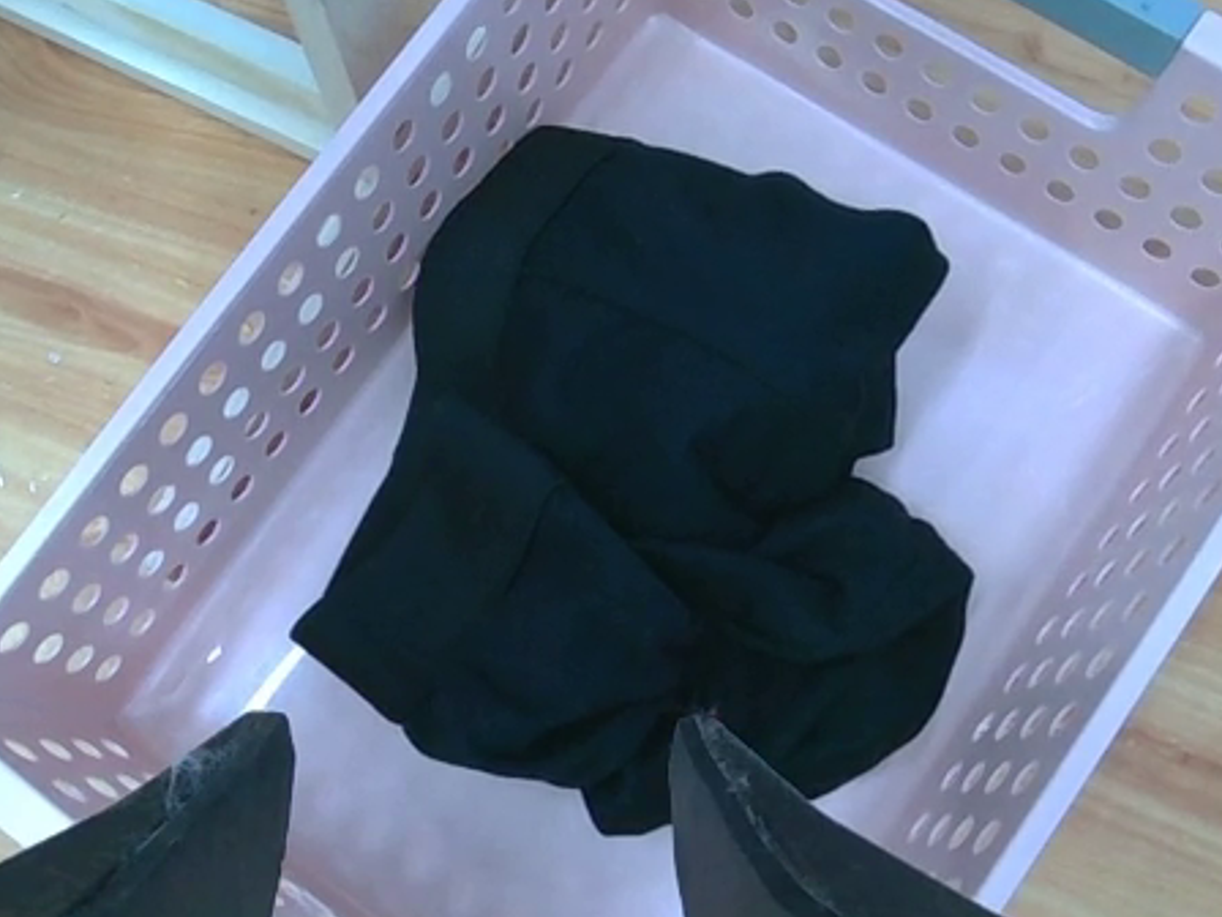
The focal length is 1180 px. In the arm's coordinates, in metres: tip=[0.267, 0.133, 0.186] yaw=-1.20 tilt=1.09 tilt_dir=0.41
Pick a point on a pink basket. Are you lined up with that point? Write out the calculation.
Pink basket: pixel (1185, 236)
Spot straight below the gripper: (550, 800)
Gap right in the picture ≈ 0.166 m
Gap up in the picture ≈ 0.143 m
Picture right, in the arm's axes = (cos(yaw), sin(yaw)) = (cos(-1.20), sin(-1.20)) = (0.362, -0.932)
Picture up, in the arm's axes = (-sin(yaw), cos(yaw)) = (0.932, 0.362)
Move = gap right × picture right + gap up × picture up = 0.166 × (0.362, -0.932) + 0.143 × (0.932, 0.362) = (0.193, -0.103) m
Target = tip + move = (0.267, 0.133) + (0.193, -0.103) = (0.460, 0.030) m
Distance to move = √(0.193² + (-0.103)²) = 0.219 m
Lined up (within 0.02 m)? 0.219 ≥ 0.02, so no
